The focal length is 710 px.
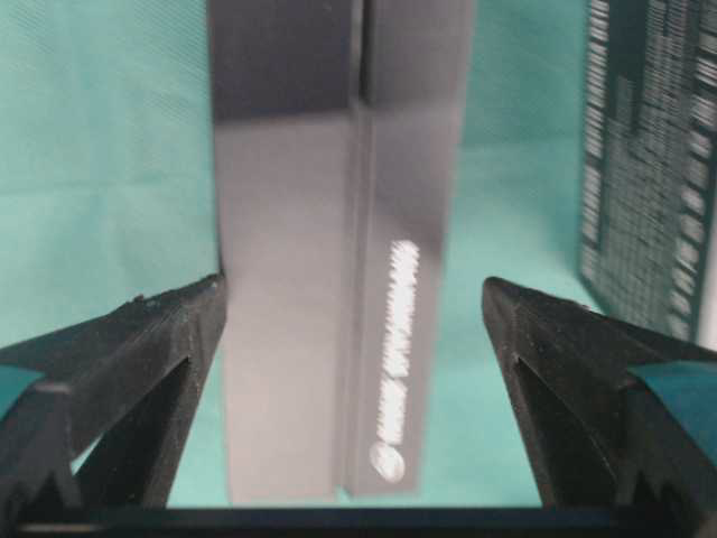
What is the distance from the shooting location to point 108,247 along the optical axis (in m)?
0.255

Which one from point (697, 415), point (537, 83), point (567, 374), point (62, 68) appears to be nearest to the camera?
point (697, 415)

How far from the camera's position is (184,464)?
0.308 meters

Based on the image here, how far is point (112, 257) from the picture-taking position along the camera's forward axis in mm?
258

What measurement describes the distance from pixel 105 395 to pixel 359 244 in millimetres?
75

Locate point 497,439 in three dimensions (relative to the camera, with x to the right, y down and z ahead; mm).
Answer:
(69, 80, 325)

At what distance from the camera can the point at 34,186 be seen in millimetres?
242

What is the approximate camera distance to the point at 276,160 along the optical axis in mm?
153

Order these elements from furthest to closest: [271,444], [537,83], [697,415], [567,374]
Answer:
[537,83]
[271,444]
[567,374]
[697,415]

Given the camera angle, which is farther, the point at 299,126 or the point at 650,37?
the point at 650,37

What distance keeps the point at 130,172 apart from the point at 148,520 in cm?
18.2

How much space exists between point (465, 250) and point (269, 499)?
12.6 centimetres

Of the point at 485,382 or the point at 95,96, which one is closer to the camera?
the point at 95,96

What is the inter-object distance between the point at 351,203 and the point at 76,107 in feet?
0.391

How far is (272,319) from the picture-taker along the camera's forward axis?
171 millimetres

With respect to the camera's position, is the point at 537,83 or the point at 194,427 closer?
the point at 537,83

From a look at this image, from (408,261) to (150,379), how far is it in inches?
2.76

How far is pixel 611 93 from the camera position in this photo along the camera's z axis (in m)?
0.228

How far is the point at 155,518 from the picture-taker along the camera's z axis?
0.263 ft

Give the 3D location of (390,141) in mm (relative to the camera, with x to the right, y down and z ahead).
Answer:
(9, -26, 154)

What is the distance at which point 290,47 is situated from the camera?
142 millimetres

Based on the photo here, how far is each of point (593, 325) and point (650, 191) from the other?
0.351ft

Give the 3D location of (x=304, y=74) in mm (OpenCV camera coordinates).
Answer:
(-9, -38, 145)
